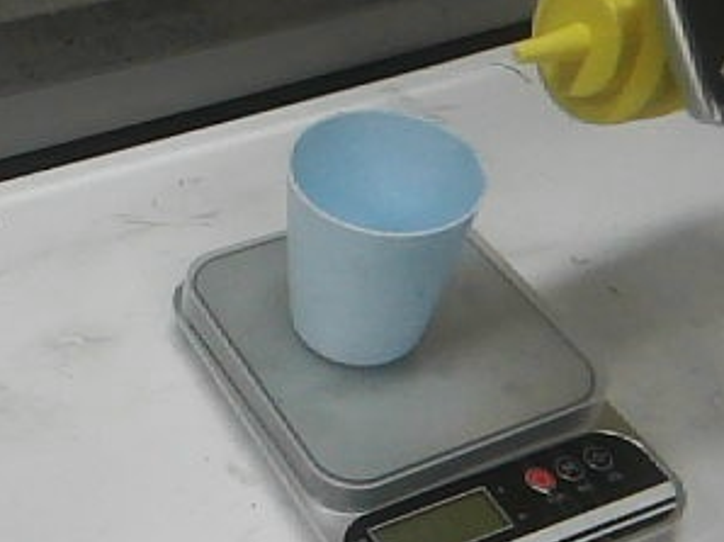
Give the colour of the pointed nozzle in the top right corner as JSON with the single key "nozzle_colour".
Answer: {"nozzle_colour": "yellow"}
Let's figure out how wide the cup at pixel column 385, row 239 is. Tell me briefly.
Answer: The cup at pixel column 385, row 239: about 66 mm.
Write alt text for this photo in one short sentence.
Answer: An empty light blue cup stands on a digital scale on a white surface.
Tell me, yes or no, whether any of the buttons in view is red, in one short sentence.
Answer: Yes, one of the buttons is red.
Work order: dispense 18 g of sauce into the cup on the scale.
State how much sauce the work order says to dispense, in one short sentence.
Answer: The work order says to dispense 18 g of sauce.
